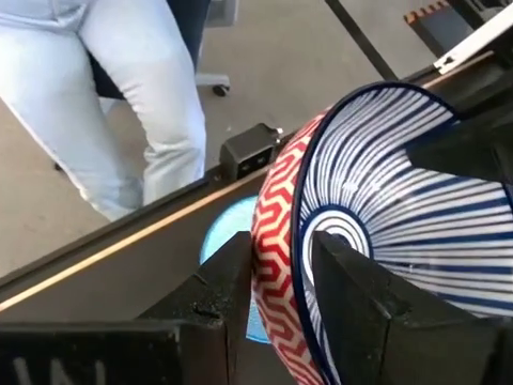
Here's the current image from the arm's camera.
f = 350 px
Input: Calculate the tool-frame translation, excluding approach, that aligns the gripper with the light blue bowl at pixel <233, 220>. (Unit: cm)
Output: It's 3.1 centimetres left and 6.9 centimetres down.
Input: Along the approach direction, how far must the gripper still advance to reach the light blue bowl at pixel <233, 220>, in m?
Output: 0.168 metres along the approach axis.
